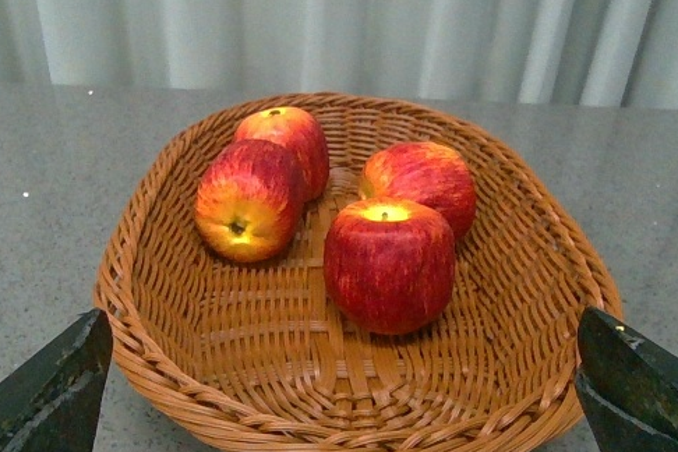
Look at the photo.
Which way is the wicker basket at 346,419 from the gripper, left or right?
Answer:
right
Find: distance between gripper tips and the red apple at 288,126.
Answer:
28.6 cm
Robot self-check: advance 5.3 cm in gripper direction; still short of the wicker basket? Yes or no?
Answer:
yes
Tell me whether the hand should shift up or down, as the wrist camera sees it, to point at the wicker basket.
Answer:
down
